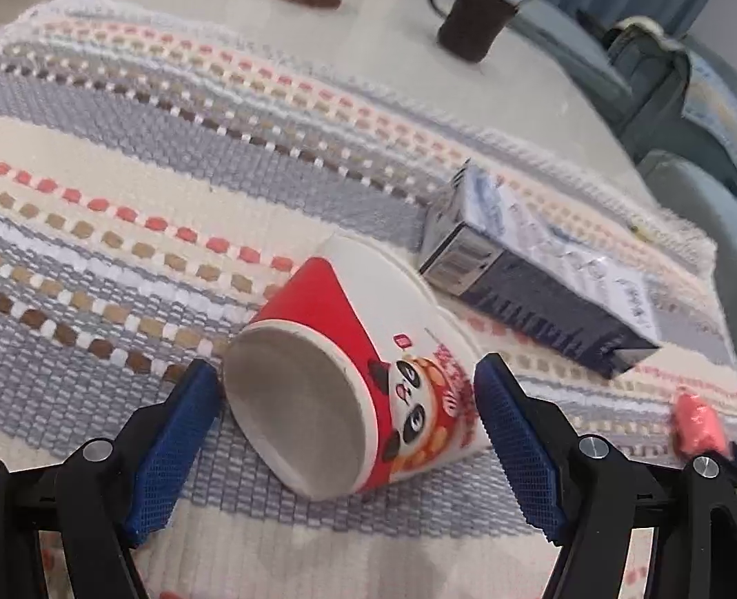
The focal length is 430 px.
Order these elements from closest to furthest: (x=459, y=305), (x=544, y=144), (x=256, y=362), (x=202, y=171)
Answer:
(x=256, y=362) < (x=202, y=171) < (x=459, y=305) < (x=544, y=144)

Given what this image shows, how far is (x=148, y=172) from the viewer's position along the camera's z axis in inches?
5.99

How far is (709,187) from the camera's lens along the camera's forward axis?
2.544 ft

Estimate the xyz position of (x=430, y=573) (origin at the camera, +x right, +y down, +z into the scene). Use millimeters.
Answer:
(21, 88, 115)

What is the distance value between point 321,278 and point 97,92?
0.162 m

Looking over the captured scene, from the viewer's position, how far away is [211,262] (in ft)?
0.473

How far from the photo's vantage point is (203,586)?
0.088 m

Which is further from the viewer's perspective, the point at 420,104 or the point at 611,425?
the point at 420,104

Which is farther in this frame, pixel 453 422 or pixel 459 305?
pixel 459 305

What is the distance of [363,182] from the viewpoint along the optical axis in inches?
8.08

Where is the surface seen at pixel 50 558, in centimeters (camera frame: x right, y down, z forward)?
(-8.1, 7.2, 7.2)

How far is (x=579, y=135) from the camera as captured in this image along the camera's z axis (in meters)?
0.471

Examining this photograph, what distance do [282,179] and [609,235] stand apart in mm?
265

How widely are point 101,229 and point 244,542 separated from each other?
0.377 ft

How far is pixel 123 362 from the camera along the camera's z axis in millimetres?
111

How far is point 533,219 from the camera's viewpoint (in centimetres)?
19.4

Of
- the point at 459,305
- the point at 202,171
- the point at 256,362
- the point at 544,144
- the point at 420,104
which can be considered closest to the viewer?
the point at 256,362

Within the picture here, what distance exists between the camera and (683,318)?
11.59 inches

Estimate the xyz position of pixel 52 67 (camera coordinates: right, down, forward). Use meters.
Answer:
(-0.170, -0.120, 0.155)

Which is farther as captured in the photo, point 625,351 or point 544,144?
point 544,144

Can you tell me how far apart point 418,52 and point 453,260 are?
0.323m

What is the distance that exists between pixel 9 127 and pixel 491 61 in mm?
548

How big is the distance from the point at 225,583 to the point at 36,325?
9.4 cm
